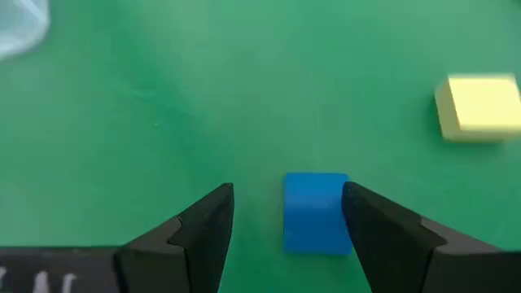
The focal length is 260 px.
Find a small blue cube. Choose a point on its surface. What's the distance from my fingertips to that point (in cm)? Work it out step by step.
Where the fingertips would meet: at (287, 192), depth: about 10.9 cm
Small blue cube: at (317, 213), depth: about 11.4 cm
Ahead = object depth - fingertip depth = 11.4 - 10.9 = 0.5 cm
Right of the fingertips: about 1.3 cm
Down from the fingertips: about 1.0 cm
Straight-line distance = sqrt(ahead^2 + right^2 + down^2) = sqrt(0.5^2 + 1.3^2 + 1.0^2) = 1.7 cm
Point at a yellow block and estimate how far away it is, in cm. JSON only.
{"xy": [479, 107], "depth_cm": 12.9}
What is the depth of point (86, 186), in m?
0.146
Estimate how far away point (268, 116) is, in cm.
15.3
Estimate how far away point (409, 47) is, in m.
0.162
